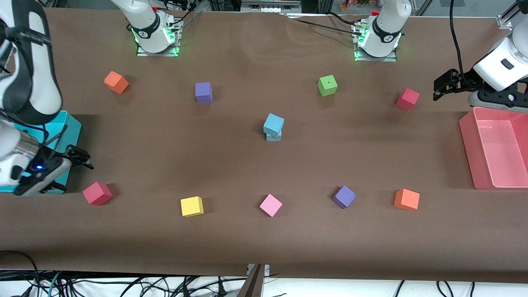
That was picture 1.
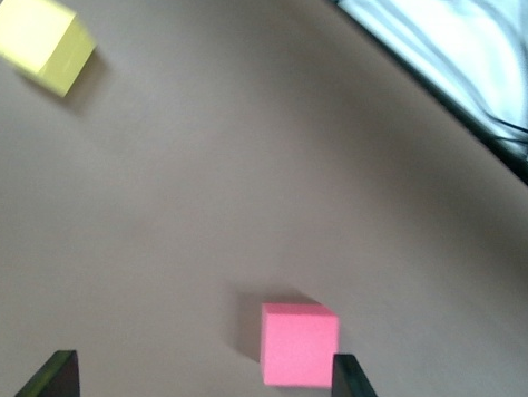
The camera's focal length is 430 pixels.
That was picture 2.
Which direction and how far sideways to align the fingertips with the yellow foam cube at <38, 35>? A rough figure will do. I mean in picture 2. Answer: left 16 centimetres
